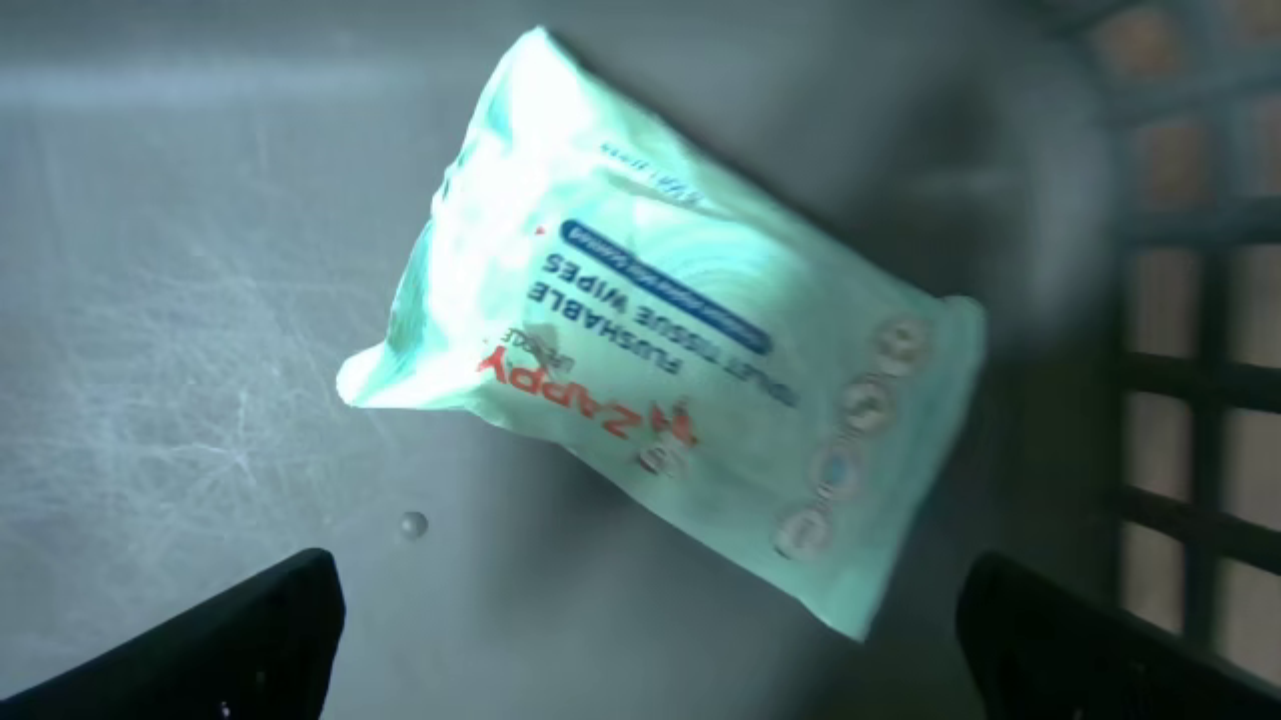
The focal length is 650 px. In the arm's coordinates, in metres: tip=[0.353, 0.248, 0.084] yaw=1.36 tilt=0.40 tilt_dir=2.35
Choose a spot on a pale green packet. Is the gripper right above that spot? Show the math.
Pale green packet: pixel (633, 313)
Spot straight below the gripper: (584, 473)
Gap right in the picture ≈ 0.006 m
Gap up in the picture ≈ 0.039 m
Picture right, in the arm's axes = (cos(yaw), sin(yaw)) = (cos(1.36), sin(1.36)) = (0.209, 0.978)
Picture up, in the arm's axes = (-sin(yaw), cos(yaw)) = (-0.978, 0.209)
Move = gap right × picture right + gap up × picture up = 0.006 × (0.209, 0.978) + 0.039 × (-0.978, 0.209) = (-0.037, 0.014) m
Goal = tip + move = (0.353, 0.248) + (-0.037, 0.014) = (0.316, 0.262) m
Distance to move = √((-0.037)² + 0.014²) = 0.040 m
Lined up (within 0.02 m)? 0.040 ≥ 0.02, so no
